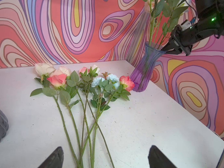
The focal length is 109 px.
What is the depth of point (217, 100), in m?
0.524
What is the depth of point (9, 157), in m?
0.259
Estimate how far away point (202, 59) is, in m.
0.544
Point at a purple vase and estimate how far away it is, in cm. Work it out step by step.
Pixel: (142, 74)
Edges: (133, 90), (155, 48)
Size in pixels = √((155 − 133)² + (90 − 48)²) = 47 px
True size ≈ 21.8 cm
Distance = focal length × true size ÷ size in pixels = 109 × 21.8 ÷ 47 = 50.6 cm
